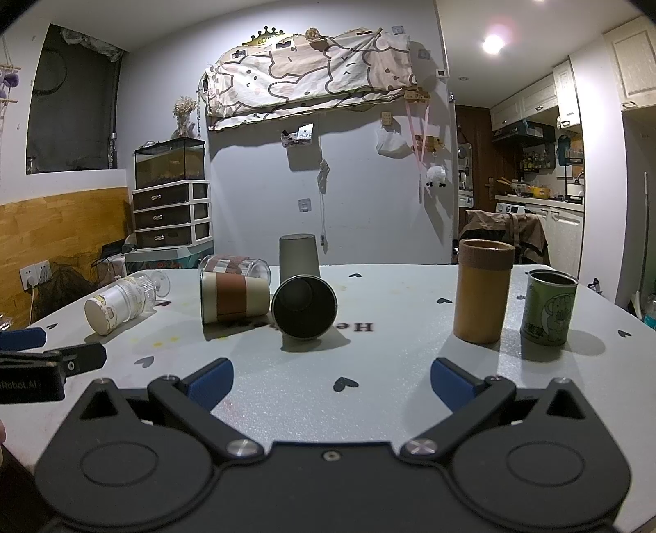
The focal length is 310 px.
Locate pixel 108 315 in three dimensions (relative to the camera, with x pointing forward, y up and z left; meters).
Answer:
(0.361, -0.044, 0.336)

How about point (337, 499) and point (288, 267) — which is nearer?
point (337, 499)

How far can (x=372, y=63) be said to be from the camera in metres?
1.003

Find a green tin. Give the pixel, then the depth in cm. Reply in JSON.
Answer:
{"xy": [550, 308], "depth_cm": 29.3}

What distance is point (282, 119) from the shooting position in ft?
3.732

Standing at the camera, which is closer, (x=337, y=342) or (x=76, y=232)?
(x=337, y=342)

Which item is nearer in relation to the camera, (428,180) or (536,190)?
(428,180)

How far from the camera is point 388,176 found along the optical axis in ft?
3.849

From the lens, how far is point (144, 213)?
3.626 ft

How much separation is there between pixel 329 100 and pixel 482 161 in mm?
2495

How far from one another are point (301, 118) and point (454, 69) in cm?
161.2

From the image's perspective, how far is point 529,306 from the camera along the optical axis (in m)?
0.325

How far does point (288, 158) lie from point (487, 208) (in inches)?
101.81

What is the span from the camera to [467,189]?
2.991 meters

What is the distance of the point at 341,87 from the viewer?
1.045 m

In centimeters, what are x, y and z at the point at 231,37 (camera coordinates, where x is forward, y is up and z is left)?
(102.7, 116.8, 48.8)

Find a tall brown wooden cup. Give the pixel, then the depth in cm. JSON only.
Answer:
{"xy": [484, 291], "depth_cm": 31.4}

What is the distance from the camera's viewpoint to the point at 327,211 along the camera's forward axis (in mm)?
1247

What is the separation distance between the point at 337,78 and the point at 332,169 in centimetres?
39.7
